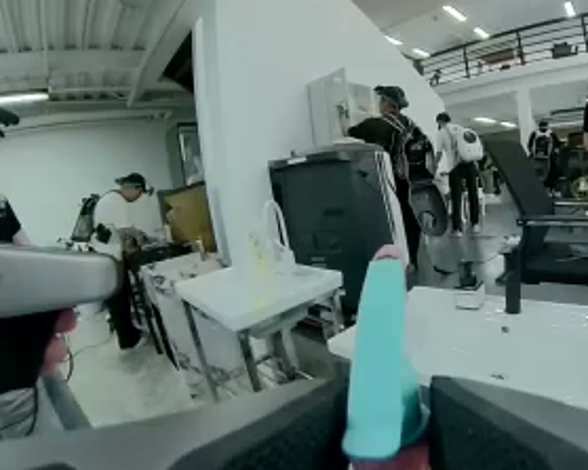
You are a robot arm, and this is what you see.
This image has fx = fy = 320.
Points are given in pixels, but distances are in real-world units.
How far are the point at (x=559, y=384) and the point at (x=287, y=68) from each other?

~3.08 meters

How far are the point at (x=399, y=154) and the point at (x=163, y=119) from each other?

~3.89 meters

How far are the point at (x=312, y=171) and the point at (x=298, y=79) from each other?

~1.64 meters

